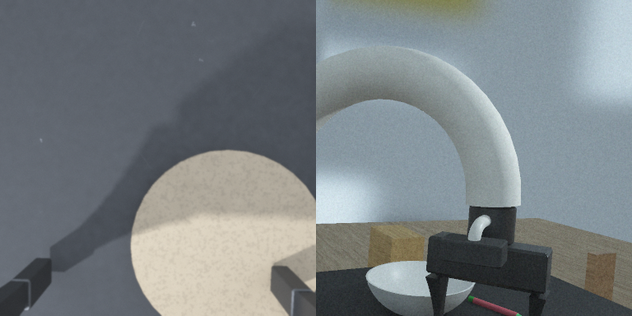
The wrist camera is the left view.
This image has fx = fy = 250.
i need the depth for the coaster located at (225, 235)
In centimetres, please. 12.6 cm.
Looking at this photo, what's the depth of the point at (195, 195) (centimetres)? 12.5 cm.
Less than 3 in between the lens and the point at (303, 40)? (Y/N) N.
